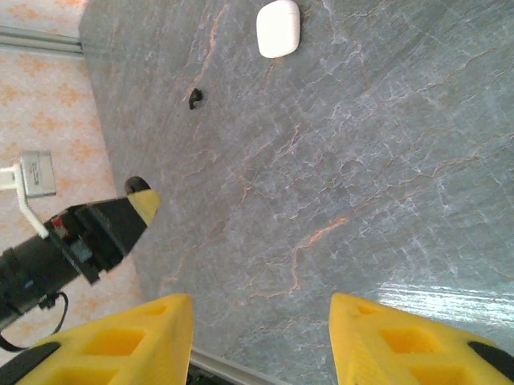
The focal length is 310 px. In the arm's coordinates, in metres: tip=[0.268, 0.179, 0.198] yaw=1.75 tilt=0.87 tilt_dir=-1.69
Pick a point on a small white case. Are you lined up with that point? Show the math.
Small white case: at (277, 18)
Where the gripper would land, going straight down: (461, 202)
Offset right in the image: about -0.152 m
Offset up in the image: about 0.139 m
Image right, in the arm's axes = (cos(yaw), sin(yaw)) = (cos(1.75), sin(1.75)) = (-0.178, 0.984)
Image up, in the arm's axes = (-sin(yaw), cos(yaw)) = (-0.984, -0.178)
Move = offset right * image right + offset up * image up = -0.152 * (-0.178, 0.984) + 0.139 * (-0.984, -0.178) = (-0.110, -0.174) m
Goal = tip + move = (0.268, 0.179) + (-0.110, -0.174) = (0.158, 0.005) m
Length of the move = sqrt((-0.110)^2 + (-0.174)^2) = 0.206 m
Lined up (within 0.02 m)? 0.206 >= 0.02, so no
